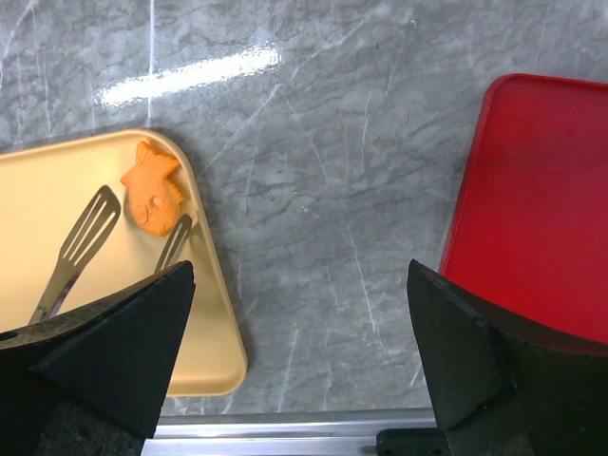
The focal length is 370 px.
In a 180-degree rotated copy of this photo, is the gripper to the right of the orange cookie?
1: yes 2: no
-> 2
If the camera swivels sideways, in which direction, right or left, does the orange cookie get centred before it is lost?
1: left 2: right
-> 1
